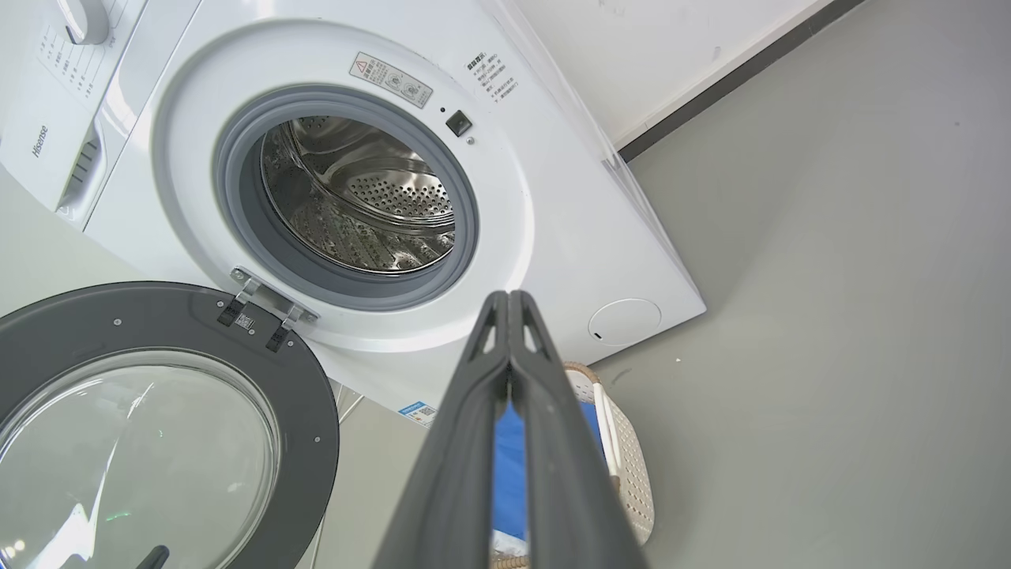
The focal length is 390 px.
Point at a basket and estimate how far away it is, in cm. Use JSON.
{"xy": [616, 429], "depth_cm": 47.4}
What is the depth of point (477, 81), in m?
0.39
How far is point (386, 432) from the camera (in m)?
1.08
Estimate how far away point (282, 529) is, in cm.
54.7
